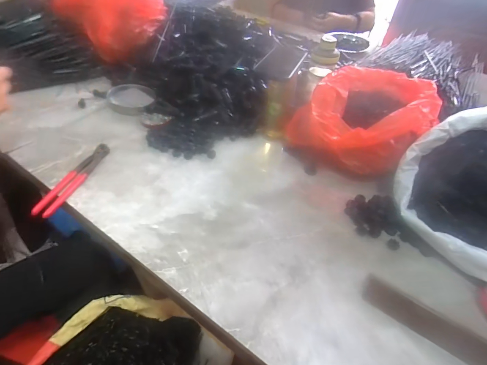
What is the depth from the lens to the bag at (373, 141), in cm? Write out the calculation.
Edges: (288, 122), (438, 122)
Real span across the line of sight ≈ 33.9 cm
Span in the image = 438 - 288 = 150 px
Focal length ≈ 290 px
Depth = focal length · real span / span in the image = 290 · 33.9 / 150 = 65.5 cm
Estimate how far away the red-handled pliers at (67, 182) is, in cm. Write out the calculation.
Edges: (34, 216), (106, 144)
Real span across the line of sight ≈ 20.6 cm
Span in the image = √((106 - 34)² + (216 - 144)²) = 102 px
Depth = focal length · real span / span in the image = 290 · 20.6 / 102 = 58.6 cm
